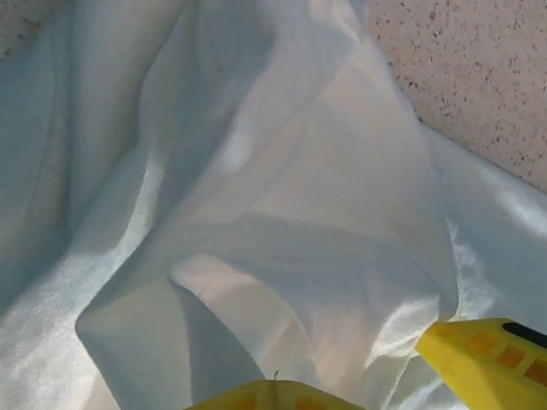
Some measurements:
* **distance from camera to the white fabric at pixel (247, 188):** 146 mm
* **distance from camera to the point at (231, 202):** 141 mm
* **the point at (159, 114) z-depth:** 150 mm
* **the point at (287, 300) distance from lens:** 141 mm
